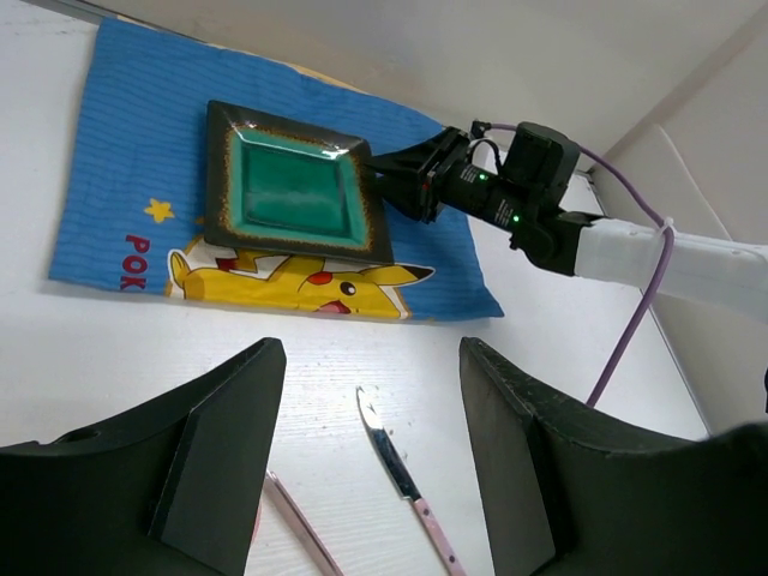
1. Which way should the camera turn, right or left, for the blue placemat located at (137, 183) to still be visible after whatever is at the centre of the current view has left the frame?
Left
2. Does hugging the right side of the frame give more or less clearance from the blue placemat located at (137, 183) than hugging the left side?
More
